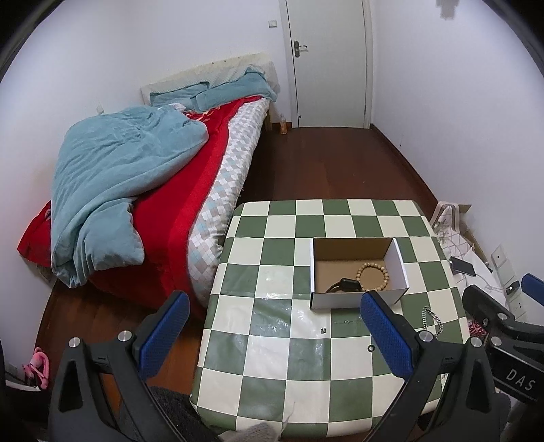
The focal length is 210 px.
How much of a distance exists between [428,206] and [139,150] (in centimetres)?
170.2

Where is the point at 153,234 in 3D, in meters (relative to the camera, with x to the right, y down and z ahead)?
(-0.318, 0.010, 0.487)

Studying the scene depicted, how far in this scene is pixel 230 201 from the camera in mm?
668

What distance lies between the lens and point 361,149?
5.686 feet

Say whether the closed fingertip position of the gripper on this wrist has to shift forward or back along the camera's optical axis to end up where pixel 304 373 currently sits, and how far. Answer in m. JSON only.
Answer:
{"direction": "forward", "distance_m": 0.163}

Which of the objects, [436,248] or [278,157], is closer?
[436,248]

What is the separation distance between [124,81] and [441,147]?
3113 mm

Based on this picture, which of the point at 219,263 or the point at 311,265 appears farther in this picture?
the point at 219,263

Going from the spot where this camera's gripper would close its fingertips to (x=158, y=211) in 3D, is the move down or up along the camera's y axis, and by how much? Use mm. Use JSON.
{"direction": "up", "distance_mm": 89}

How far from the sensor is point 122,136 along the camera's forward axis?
2.404ft

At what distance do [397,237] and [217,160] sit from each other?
26.75 inches

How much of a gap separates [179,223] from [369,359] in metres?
0.53

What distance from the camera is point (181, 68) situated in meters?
1.64

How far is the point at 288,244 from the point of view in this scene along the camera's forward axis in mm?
494

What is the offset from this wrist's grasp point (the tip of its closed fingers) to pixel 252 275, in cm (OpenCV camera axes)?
(-4.5, 6.2, 31.3)

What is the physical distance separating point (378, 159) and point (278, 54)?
1.47 m

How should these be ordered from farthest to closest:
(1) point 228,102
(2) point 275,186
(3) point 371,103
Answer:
(3) point 371,103 → (1) point 228,102 → (2) point 275,186

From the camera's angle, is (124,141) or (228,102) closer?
(124,141)

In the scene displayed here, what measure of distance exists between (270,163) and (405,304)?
1523mm

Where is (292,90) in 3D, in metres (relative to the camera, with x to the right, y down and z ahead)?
(0.203, -1.509, 1.886)

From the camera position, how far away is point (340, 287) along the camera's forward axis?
15.64 inches

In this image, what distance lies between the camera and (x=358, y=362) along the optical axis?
0.954 ft

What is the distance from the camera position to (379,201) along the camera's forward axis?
564mm

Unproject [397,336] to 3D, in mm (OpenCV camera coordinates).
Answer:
(51, 44, 67)

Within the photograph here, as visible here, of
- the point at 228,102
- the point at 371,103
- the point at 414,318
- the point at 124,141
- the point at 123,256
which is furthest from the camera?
the point at 371,103

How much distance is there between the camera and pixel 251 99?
151.6cm

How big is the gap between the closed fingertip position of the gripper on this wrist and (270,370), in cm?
26.9
